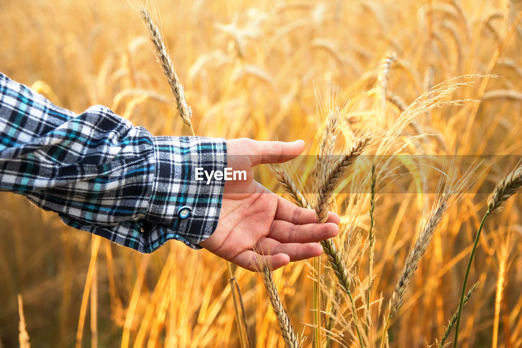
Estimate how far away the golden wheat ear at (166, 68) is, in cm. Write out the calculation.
Opposite edges: (142, 6), (194, 135)
True size ≈ 13.2 cm
Size in pixels = √((194 - 142)² + (135 - 6)²) = 139 px
Focal length ≈ 820 px
Depth = focal length × true size / size in pixels = 820 × 13.2 / 139 = 77.9 cm
